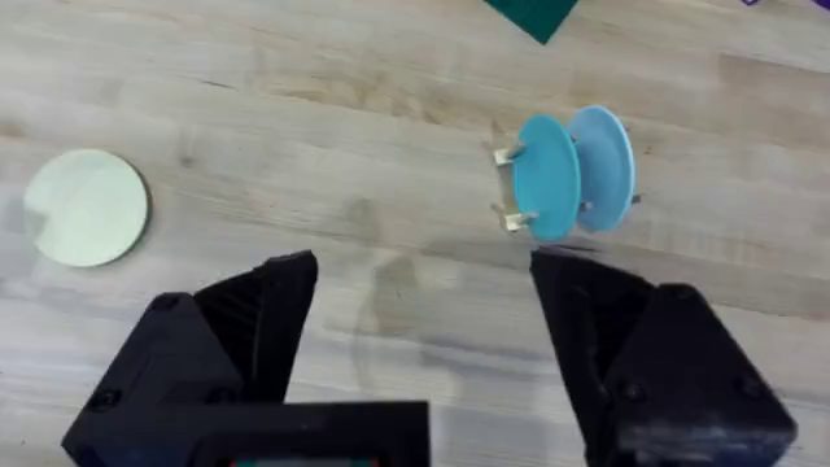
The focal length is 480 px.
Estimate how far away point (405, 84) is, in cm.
49.6
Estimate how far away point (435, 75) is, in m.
0.499
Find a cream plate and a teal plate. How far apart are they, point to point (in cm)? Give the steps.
Cream plate: pixel (86, 206), depth: about 46.8 cm
Teal plate: pixel (547, 178), depth: about 42.7 cm
Difference in the image plane: about 44.5 cm
Depth difference = 46.8 - 42.7 = 4.1 cm
Distance = sqrt(difference in the image plane^2 + depth difference^2) = sqrt(44.5^2 + 4.1^2) = 44.7 cm
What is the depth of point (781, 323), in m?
0.503
